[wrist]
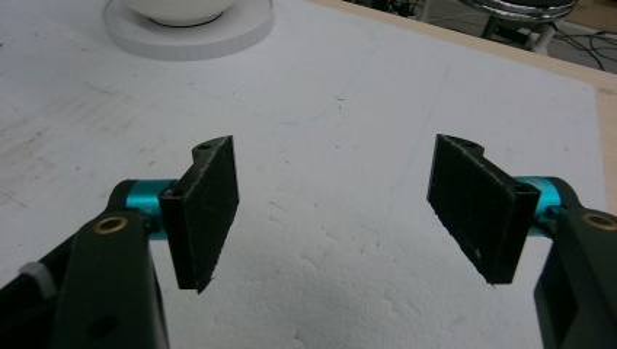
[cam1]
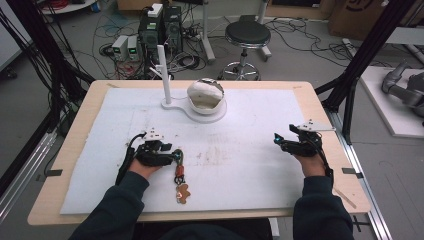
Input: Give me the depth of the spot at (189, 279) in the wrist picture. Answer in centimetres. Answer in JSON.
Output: {"estimate_cm": 8.0}
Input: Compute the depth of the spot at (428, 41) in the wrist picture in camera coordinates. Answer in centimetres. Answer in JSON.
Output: {"estimate_cm": 32.3}
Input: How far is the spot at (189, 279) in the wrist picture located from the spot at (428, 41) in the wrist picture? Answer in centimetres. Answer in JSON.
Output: {"estimate_cm": 33.2}
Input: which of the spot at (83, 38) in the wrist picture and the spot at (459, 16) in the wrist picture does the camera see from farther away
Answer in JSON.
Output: {"estimate": "spot at (459, 16) in the wrist picture"}
